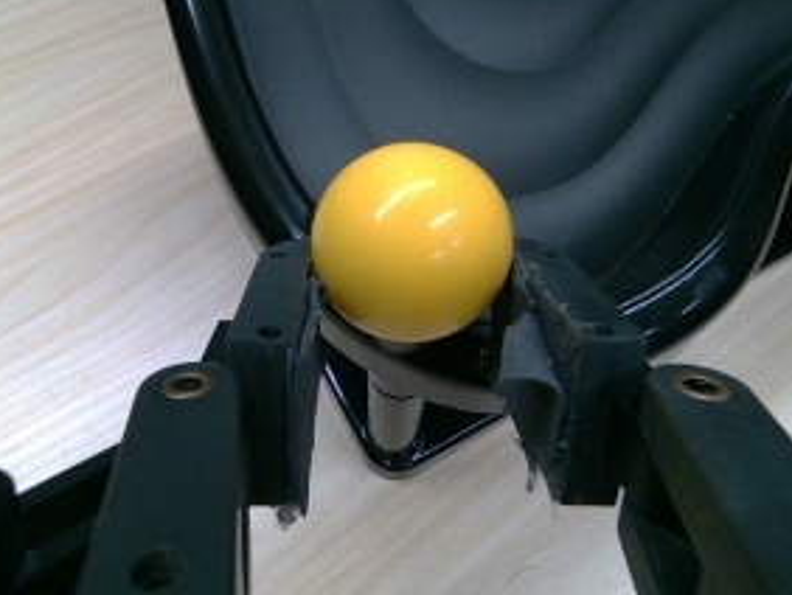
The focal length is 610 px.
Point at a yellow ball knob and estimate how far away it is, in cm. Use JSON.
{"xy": [411, 228], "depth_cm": 8.3}
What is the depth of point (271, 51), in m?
0.14
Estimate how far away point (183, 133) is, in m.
0.28
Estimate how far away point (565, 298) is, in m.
0.08
